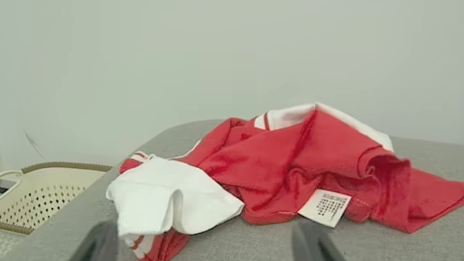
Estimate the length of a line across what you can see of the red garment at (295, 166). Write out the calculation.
Physical span ≈ 21.1 cm
Endpoints: (180, 160), (435, 175)
Span in the image = sqrt((435 - 180)^2 + (175 - 160)^2) = 255 px
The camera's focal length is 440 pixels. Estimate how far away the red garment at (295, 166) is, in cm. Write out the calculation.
Depth = focal length * physical span / span in the image = 440 * 21.1 / 255 = 36.4 cm
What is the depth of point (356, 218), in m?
0.314
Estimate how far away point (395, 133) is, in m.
0.651
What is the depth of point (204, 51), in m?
0.699
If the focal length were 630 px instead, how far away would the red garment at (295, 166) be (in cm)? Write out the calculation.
Depth = focal length * physical span / span in the image = 630 * 21.1 / 255 = 52.1 cm
